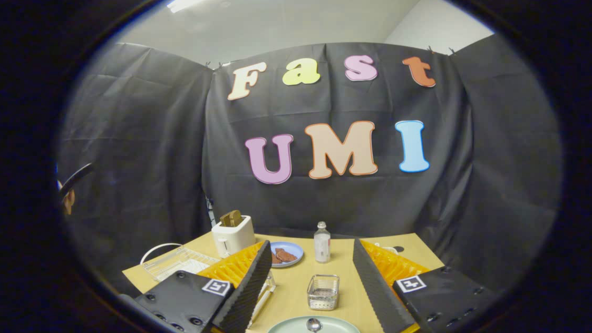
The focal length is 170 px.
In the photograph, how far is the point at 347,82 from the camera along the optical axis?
2.656ft

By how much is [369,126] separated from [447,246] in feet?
2.824

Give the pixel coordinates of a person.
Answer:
(69, 200)

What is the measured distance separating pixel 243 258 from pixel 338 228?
81.1 centimetres

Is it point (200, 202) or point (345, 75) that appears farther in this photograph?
point (200, 202)

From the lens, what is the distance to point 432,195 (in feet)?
2.043

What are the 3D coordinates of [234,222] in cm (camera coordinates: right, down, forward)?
(-25.5, 25.4, 63.4)

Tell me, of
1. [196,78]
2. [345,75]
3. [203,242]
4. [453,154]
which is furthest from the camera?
[196,78]

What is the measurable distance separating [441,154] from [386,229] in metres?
0.509

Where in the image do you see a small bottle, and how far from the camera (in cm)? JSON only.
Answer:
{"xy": [321, 242], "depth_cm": 52.2}

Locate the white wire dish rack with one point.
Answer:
[176,261]

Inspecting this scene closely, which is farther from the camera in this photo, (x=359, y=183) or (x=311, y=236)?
(x=311, y=236)

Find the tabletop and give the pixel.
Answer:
(342,274)

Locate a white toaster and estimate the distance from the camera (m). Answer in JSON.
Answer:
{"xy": [233, 235], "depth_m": 0.552}

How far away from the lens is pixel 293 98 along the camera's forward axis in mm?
909

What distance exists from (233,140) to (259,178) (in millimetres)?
325

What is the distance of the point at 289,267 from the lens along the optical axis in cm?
53.4

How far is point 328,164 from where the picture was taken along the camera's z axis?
836mm

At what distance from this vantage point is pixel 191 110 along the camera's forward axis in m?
0.991

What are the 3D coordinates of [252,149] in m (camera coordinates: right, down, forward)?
(-0.257, -0.112, 0.986)

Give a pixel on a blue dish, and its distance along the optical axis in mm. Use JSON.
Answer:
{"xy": [298, 254], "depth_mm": 594}

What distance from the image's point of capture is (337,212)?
822mm

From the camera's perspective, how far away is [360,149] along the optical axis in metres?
0.780
